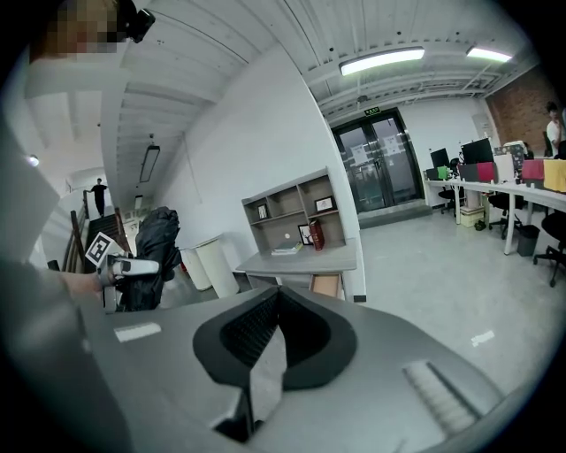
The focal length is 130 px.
Could you estimate how far the spot at (199, 211) is from the camera? No need to be exact.
Approximately 7 feet.
What's the z-distance of the spot at (205, 286) from the camera? No need to be exact.
About 6 feet.
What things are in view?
A gripper, a desk with shelves, picture frames, glass doors, office desks with monitors, chairs, ceiling lights and a few people.
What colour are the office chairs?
Black.
Please tell me the depth of the spot at (355, 143) as seen from the camera. No need to be exact.
It's roughly 10 feet from the lens.
Does the camera see the spot at (174, 176) at a greater distance than the point at (326, 285)?
yes
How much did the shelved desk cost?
Can't tell from the photo.
